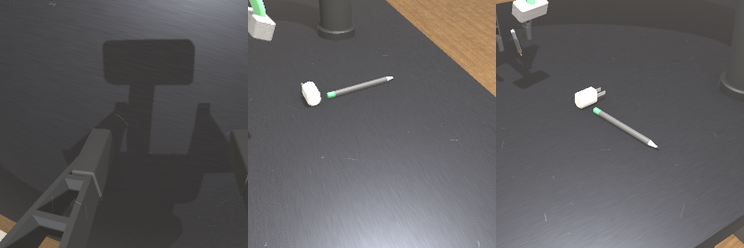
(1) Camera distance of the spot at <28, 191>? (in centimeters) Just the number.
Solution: 30.4
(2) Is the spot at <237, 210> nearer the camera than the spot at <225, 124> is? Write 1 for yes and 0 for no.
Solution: 0
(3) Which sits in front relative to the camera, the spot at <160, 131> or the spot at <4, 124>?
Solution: spot at <160, 131>
